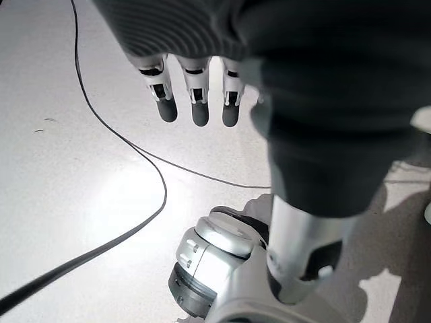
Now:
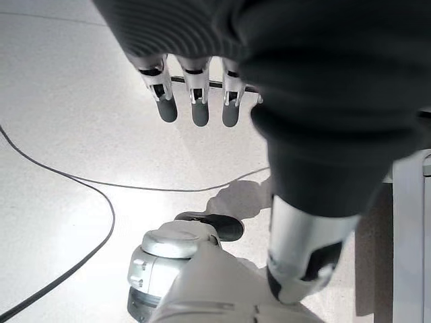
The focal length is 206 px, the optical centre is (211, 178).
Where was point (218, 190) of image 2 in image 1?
[261, 193]
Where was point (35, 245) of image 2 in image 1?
[85, 197]
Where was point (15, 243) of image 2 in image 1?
[70, 190]
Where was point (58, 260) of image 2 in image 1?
[101, 215]
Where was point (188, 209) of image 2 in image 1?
[227, 204]
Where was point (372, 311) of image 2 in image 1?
out of view
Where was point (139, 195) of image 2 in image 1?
[184, 177]
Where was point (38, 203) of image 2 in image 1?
[97, 161]
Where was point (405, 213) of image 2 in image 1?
out of view
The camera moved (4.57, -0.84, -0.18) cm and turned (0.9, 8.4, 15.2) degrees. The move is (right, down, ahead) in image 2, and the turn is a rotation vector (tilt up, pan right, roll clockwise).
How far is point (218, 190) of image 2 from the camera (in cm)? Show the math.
In image 1: (261, 193)
Lens distortion: small
Without the rotation = (261, 193) rotated by (-0.9, -8.4, -15.2) degrees = (233, 186)
Shift in x = 233 - 218 = 15 px
Pixels from centre = 233 - 211 = 22 px
Depth = (focal length * move right - pixels from centre * move ahead) / shift = (206 * 4.57 - 22 * (-0.18)) / 15 = (941.42 - (-3.96)) / 15 = 945.38 / 15 = 63.0 cm
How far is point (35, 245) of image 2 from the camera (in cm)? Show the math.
In image 1: (85, 197)
Lens distortion: small
Without the rotation = (85, 197) rotated by (-0.9, -8.4, -15.2) degrees = (50, 243)
Shift in x = 50 - 35 = 15 px
Pixels from centre = 50 - 211 = -161 px
Depth = (focal length * move right - pixels from centre * move ahead) / shift = (206 * 4.57 - (-161) * (-0.18)) / 15 = (941.42 - 28.98) / 15 = 912.44 / 15 = 60.8 cm
